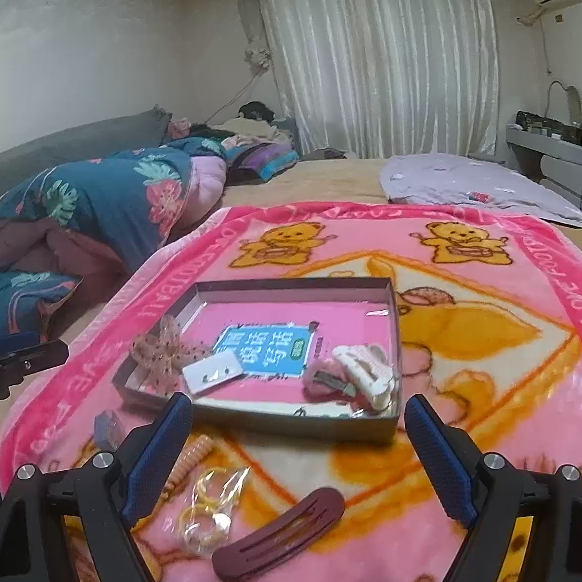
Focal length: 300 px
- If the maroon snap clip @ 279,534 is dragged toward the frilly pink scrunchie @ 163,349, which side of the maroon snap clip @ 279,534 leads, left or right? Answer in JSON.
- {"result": "left"}
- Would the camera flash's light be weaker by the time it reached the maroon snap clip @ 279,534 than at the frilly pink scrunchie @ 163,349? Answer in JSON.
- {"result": "no"}
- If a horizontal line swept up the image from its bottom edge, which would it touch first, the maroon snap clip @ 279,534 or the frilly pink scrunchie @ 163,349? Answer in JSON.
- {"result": "the maroon snap clip"}
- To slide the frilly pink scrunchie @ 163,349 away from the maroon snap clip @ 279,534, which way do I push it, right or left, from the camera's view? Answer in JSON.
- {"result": "left"}
